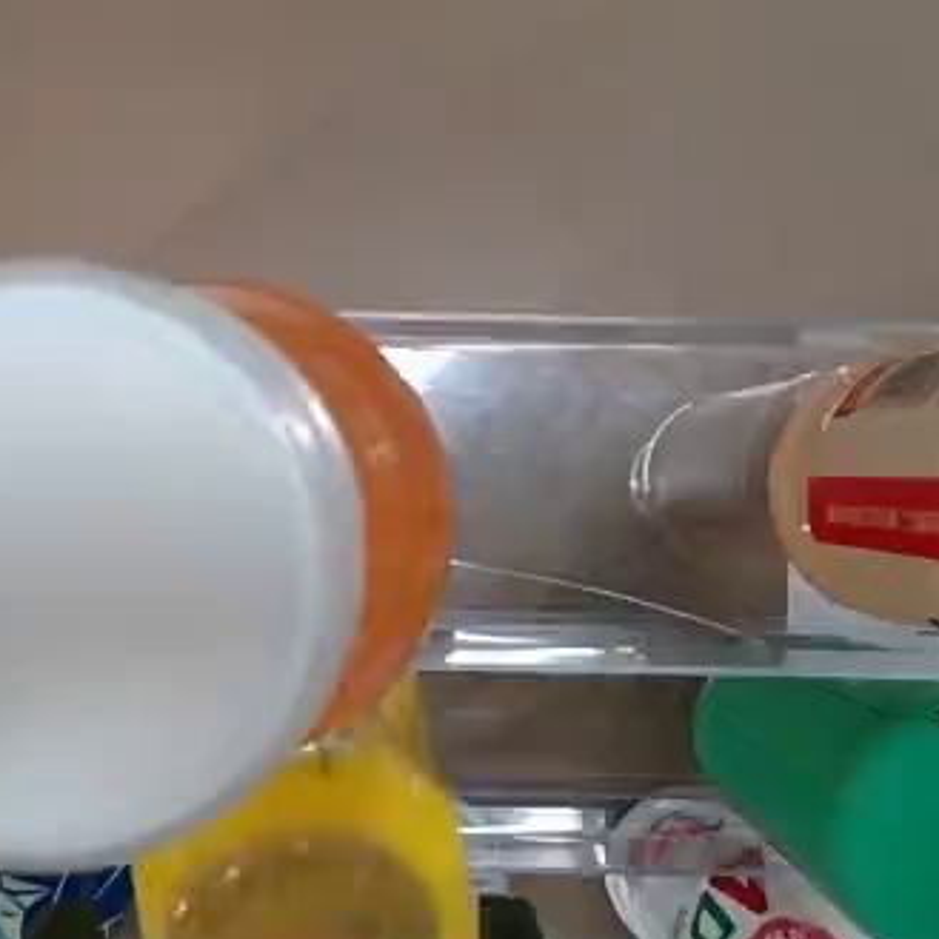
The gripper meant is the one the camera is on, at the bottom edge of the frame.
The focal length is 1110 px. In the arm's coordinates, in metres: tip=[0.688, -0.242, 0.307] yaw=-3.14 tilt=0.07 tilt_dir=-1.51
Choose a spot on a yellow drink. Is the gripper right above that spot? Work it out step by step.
Yellow drink: at (295, 934)
Spot straight below the gripper: (297, 937)
Offset right in the image: about 0.000 m
Offset up in the image: about 0.005 m
Image right, in the arm's axes = (cos(yaw), sin(yaw)) = (cos(-3.14), sin(-3.14)) = (-1.000, -0.002)
Image up, in the arm's axes = (-sin(yaw), cos(yaw)) = (0.002, -1.000)
Move = offset right * image right + offset up * image up = 0.000 * (-1.000, -0.002) + 0.005 * (0.002, -1.000) = (0.000, -0.005) m
Target = tip + move = (0.688, -0.242) + (0.000, -0.005) = (0.688, -0.247) m
Distance to move = sqrt(0.000^2 + (-0.005)^2) = 0.005 m
Lined up (within 0.02 m)? 0.005 < 0.02, so yes
